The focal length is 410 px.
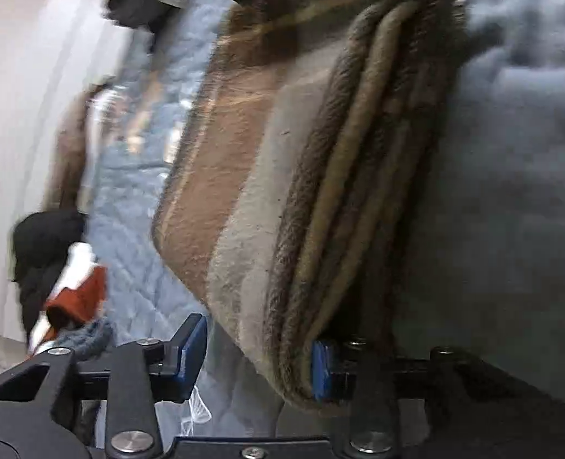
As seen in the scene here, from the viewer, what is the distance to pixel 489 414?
65 mm

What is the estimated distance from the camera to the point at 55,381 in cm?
7.6

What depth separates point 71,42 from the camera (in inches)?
64.00

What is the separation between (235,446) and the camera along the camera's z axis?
6.3cm

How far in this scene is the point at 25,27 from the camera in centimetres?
150.5

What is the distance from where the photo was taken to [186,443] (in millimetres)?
63

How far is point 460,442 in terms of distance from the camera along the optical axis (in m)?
0.059

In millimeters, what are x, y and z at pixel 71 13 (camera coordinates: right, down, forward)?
(-1003, -1050, 1596)

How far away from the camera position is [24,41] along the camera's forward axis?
1.519 metres

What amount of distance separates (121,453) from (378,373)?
58mm

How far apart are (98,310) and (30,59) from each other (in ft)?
5.033

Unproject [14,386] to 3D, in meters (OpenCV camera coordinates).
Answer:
(-0.062, 0.037, 0.076)

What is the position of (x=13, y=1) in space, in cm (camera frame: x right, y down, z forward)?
(-128.5, -112.1, 144.8)

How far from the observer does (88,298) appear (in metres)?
0.691

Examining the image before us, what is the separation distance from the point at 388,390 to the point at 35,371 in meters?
0.082
